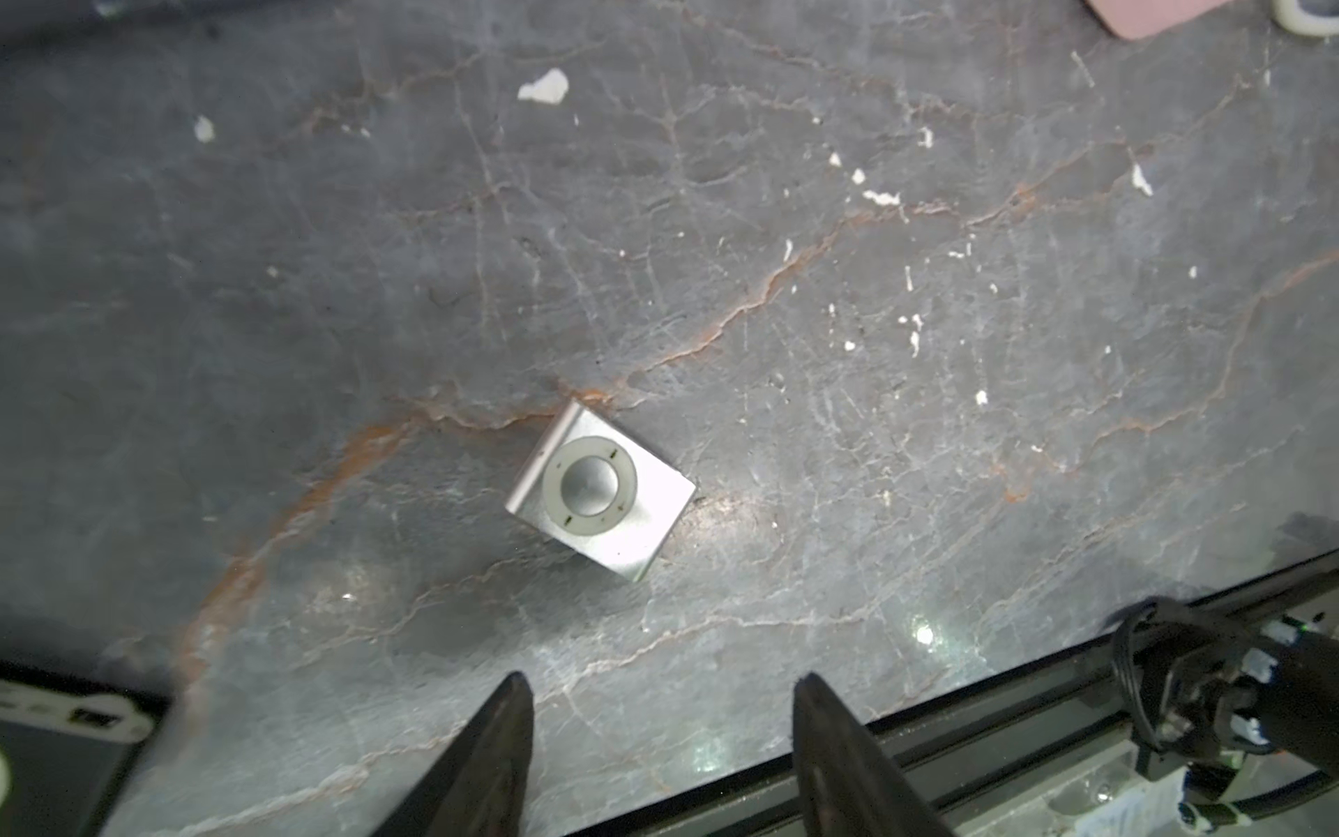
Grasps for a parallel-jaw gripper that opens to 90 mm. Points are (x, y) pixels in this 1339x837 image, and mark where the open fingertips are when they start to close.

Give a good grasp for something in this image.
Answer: [[546, 574], [656, 400]]

